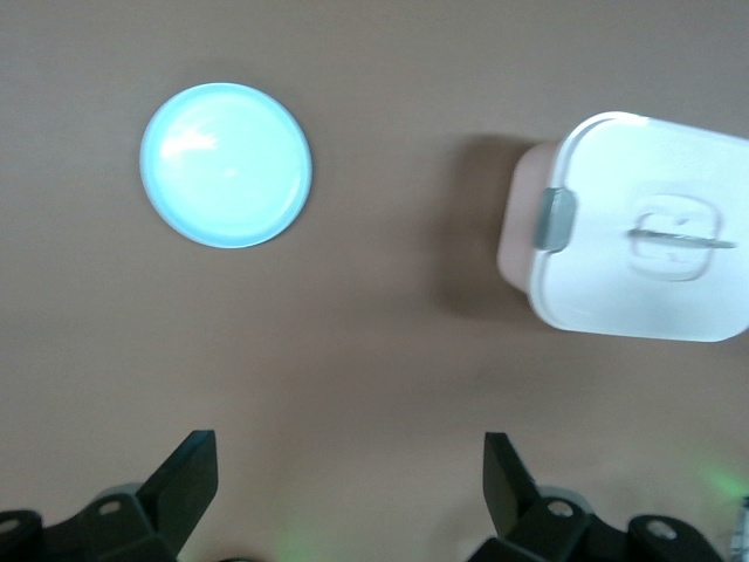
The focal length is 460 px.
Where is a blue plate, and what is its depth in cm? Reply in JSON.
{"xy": [225, 152], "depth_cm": 52.7}
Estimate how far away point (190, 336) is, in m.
0.573
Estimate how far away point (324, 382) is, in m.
0.625
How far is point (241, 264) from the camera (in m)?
0.565
